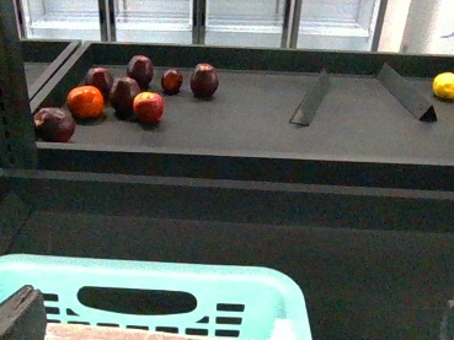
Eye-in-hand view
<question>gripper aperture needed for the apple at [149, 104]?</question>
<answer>Around 7.4cm</answer>
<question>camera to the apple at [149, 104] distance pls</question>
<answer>Around 118.6cm</answer>
